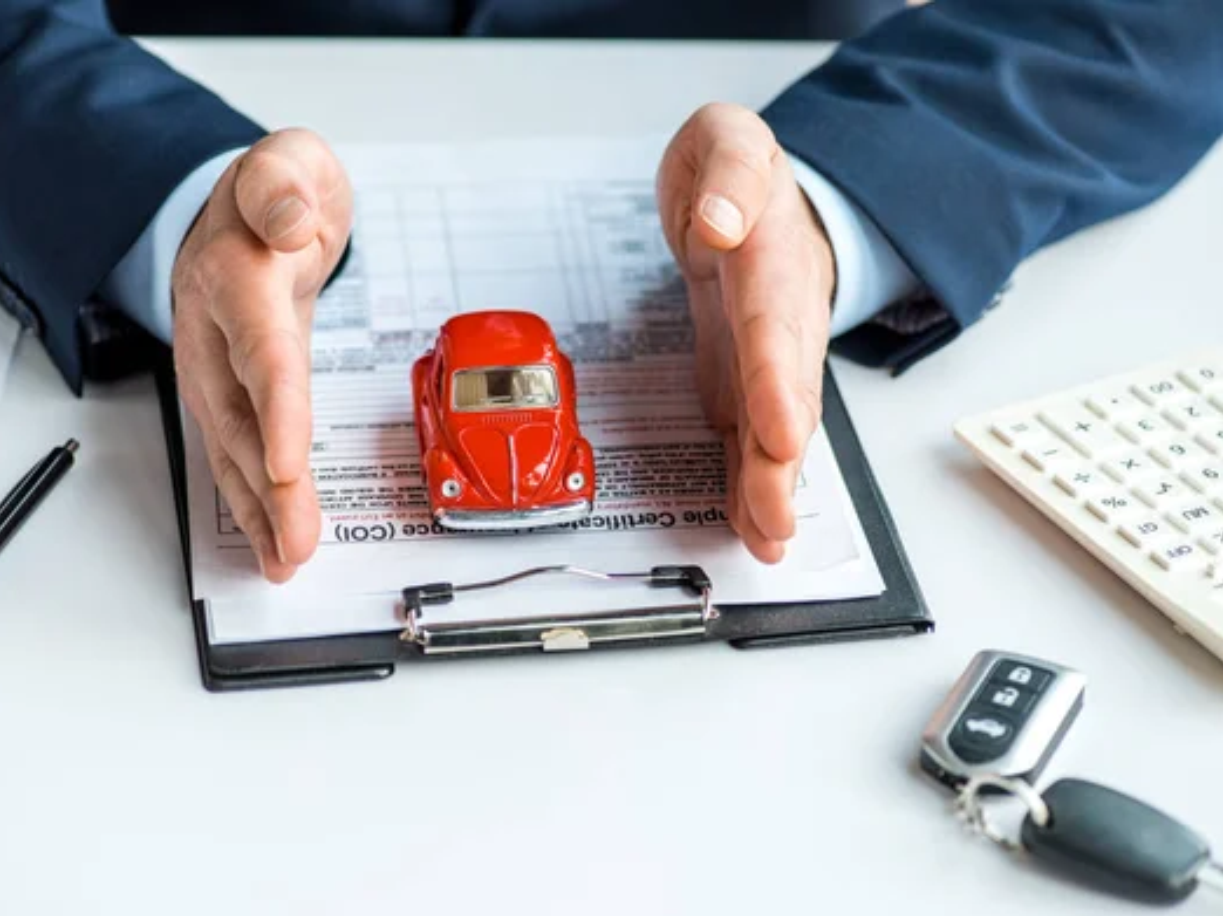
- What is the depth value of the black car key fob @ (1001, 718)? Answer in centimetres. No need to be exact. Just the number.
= 73
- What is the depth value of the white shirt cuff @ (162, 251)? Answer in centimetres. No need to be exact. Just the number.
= 85
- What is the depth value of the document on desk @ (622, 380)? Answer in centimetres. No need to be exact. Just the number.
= 86
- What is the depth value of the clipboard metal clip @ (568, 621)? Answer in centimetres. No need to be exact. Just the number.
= 76
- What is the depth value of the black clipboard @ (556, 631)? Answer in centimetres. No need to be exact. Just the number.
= 76
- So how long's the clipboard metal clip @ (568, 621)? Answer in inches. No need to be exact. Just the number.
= 4
